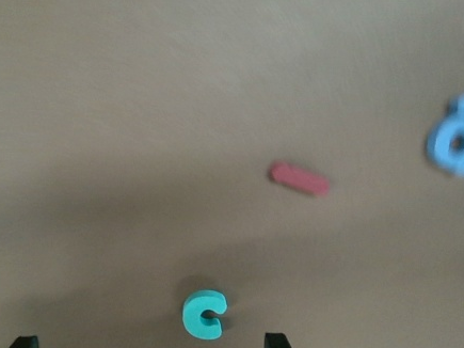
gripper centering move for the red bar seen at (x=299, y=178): Right by 0.069 m, up by 0.064 m
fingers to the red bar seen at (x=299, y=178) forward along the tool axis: 0.044 m
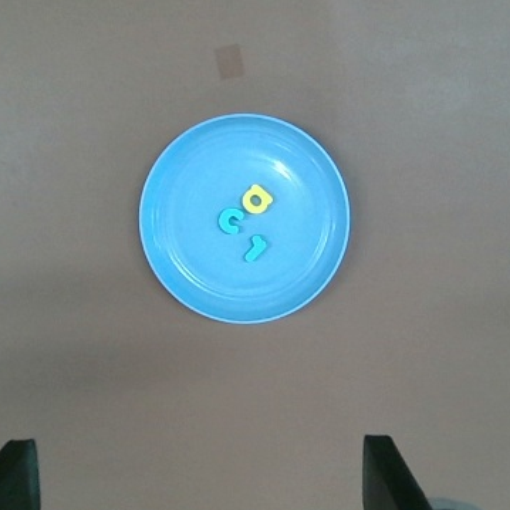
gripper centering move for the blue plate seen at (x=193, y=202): Left by 0.034 m, up by 0.068 m
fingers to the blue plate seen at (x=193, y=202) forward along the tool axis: 0.377 m
